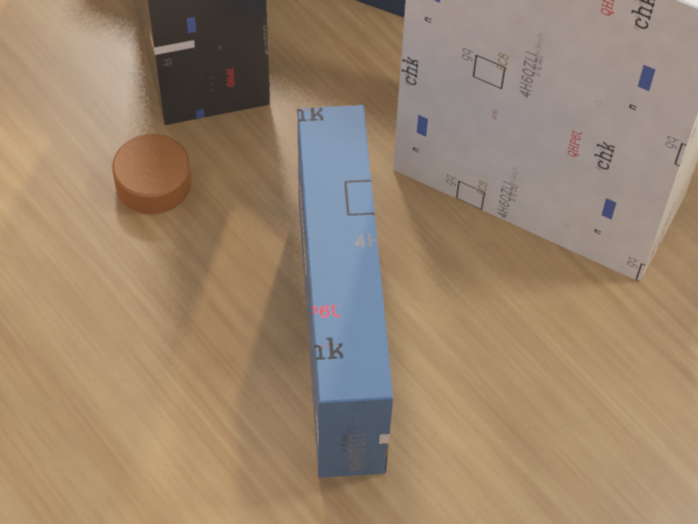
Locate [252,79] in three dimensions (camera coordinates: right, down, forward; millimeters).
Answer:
(-56, -106, 924)

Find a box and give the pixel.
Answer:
(343, 293)

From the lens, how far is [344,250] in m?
0.793

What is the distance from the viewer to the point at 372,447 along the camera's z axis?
796 millimetres

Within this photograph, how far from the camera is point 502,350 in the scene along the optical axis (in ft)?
2.838

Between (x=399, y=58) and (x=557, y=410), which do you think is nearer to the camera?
(x=557, y=410)

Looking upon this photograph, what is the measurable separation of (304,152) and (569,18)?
0.521ft

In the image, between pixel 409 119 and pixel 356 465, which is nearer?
pixel 356 465

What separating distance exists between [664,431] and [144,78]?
37.2cm

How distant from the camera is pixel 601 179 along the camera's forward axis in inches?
32.80

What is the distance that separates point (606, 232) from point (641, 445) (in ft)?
0.387

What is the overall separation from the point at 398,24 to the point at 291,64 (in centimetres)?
7.3

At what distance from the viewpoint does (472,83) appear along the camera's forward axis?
2.705 feet

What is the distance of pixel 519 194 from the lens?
881 mm

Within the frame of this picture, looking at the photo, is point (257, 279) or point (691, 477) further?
point (257, 279)

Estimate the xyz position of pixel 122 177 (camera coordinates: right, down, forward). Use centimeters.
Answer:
(-12.8, -4.8, 89.5)

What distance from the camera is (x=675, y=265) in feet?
2.939

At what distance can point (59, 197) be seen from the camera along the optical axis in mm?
912
